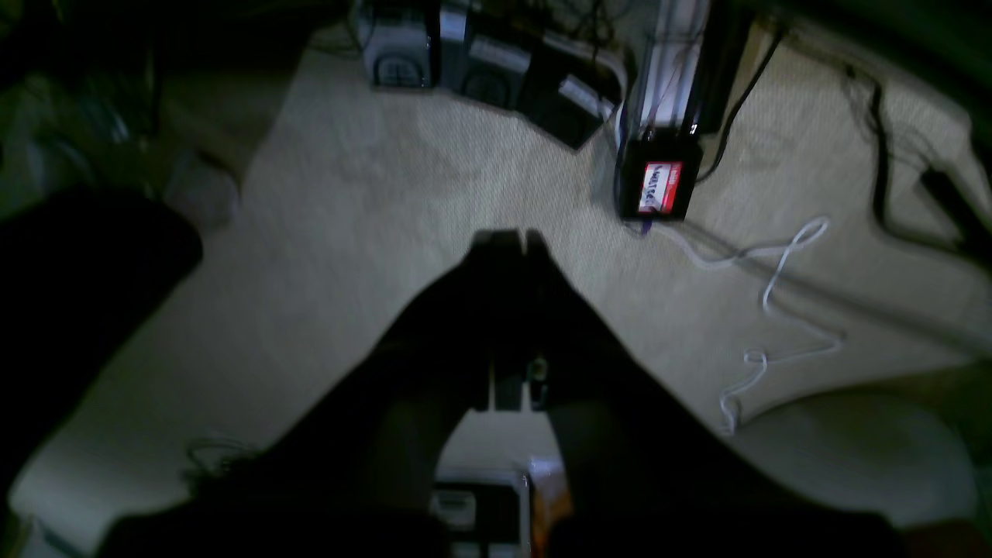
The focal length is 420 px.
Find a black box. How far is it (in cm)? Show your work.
Location: (658, 186)
Endpoints: (619, 178), (694, 178)
Size in the image = 694 − 619 = 75 px
Actual size ≈ 10.6 cm
Distance from the camera = focal length × actual size ÷ size in the image = 420 × 10.6 ÷ 75 = 59.4 cm
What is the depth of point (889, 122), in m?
0.620
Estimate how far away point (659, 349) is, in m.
0.980
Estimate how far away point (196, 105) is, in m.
0.617
